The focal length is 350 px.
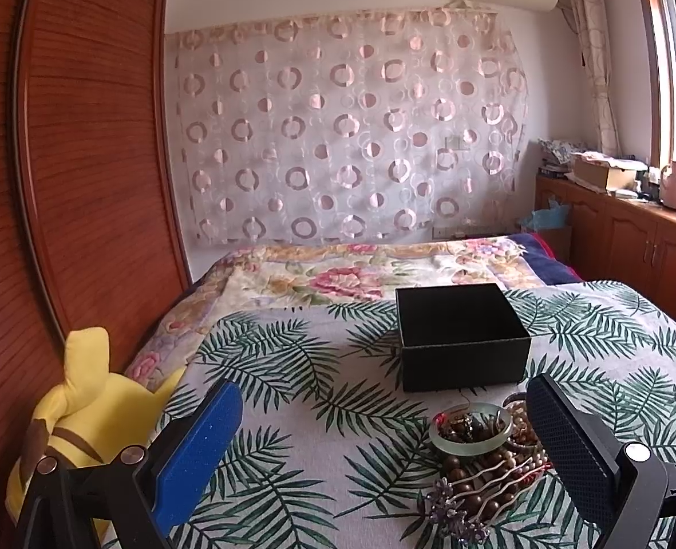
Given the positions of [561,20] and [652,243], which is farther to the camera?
[561,20]

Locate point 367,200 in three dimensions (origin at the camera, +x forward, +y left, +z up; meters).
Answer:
(2.236, -0.187, 0.480)

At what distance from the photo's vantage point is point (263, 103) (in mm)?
2007

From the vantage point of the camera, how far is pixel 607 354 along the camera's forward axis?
1.076 feet

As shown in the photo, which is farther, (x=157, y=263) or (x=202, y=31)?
(x=202, y=31)

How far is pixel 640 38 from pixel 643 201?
1.079 metres

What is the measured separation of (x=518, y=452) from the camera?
232mm

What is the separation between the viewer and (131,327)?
990 mm

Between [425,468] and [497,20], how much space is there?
254.6 centimetres

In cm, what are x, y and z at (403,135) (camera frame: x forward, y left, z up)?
(207.2, -39.6, 87.5)

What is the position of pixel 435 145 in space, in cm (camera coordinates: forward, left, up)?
(208.4, -60.7, 82.9)

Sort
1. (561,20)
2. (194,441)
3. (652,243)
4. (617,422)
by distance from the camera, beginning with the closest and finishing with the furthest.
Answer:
(194,441), (617,422), (652,243), (561,20)

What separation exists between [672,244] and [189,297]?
1.964 m

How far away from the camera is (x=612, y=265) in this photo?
4.635ft

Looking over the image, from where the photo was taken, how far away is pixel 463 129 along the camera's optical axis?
2.021 m

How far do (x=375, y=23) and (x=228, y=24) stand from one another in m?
0.950

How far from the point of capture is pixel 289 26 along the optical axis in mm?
1812

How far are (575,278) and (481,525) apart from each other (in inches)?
49.09

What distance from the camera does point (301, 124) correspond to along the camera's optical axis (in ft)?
6.758

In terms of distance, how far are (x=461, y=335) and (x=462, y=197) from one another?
1.978 metres

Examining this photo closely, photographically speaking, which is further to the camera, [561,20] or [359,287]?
[561,20]

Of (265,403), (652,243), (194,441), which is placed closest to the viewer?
(194,441)

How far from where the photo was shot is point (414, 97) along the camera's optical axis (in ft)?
6.471
